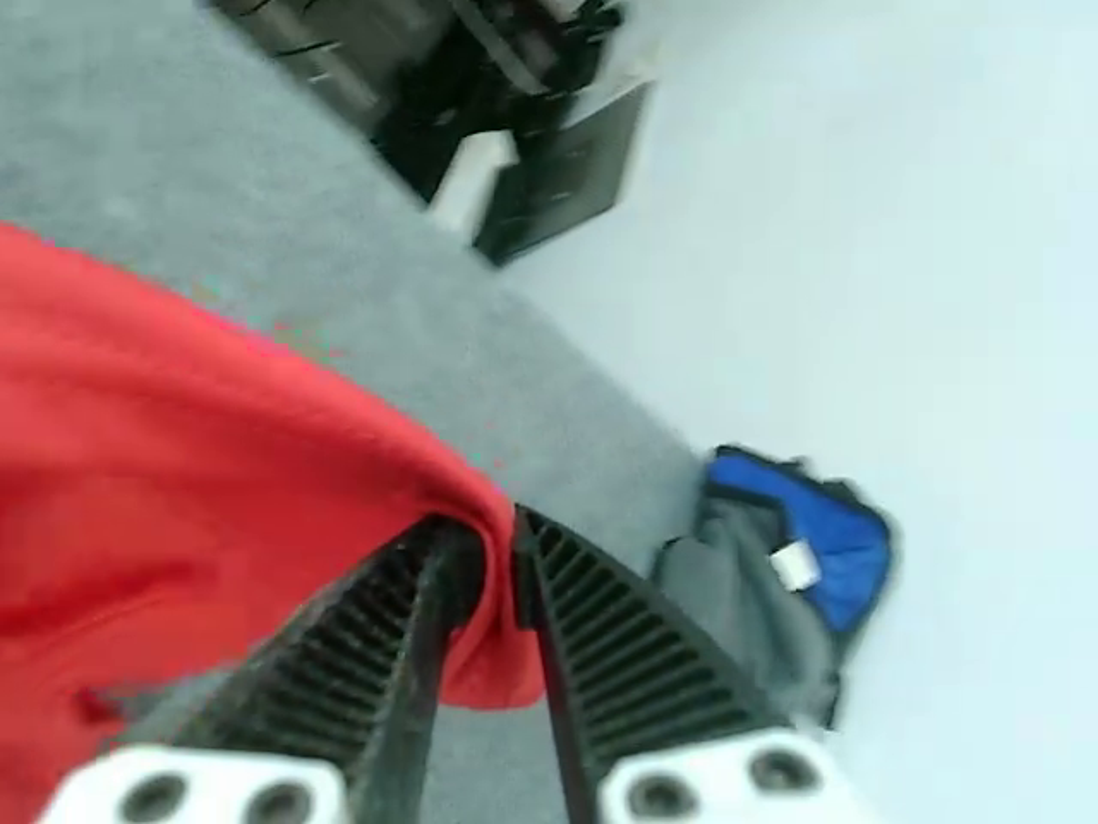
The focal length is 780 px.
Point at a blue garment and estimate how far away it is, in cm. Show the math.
Pixel: (844, 533)
Edge pixels: (749, 453), (876, 595)
Size in the image = √((876 - 749)² + (595 - 453)²) = 191 px
True size ≈ 11.5 cm
Distance from the camera = focal length × true size / size in the image = 780 × 11.5 / 191 = 47.0 cm
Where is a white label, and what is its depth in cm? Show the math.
Pixel: (795, 565)
Edge pixels: (786, 546), (806, 587)
Size in the image = √((806 - 786)² + (587 - 546)²) = 46 px
True size ≈ 2.5 cm
Distance from the camera = focal length × true size / size in the image = 780 × 2.5 / 46 = 42.4 cm
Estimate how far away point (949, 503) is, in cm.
45.4
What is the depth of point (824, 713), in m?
0.424
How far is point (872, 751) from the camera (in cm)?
42.1
